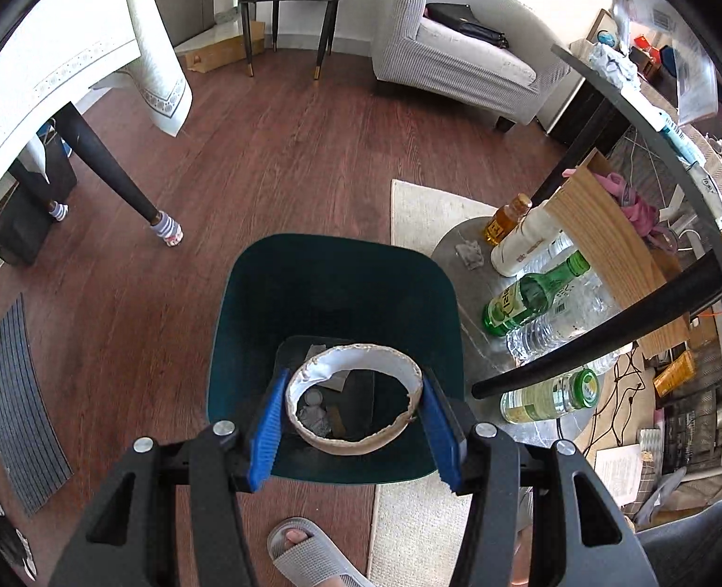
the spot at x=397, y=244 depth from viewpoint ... 644 millimetres
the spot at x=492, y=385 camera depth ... 351 millimetres
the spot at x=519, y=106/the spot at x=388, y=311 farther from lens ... the spot at x=519, y=106
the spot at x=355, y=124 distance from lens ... 836 millimetres
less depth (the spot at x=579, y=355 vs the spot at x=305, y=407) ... the spot at x=579, y=355
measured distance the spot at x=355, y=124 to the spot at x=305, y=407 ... 847 millimetres
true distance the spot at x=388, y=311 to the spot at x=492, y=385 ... 180 millimetres
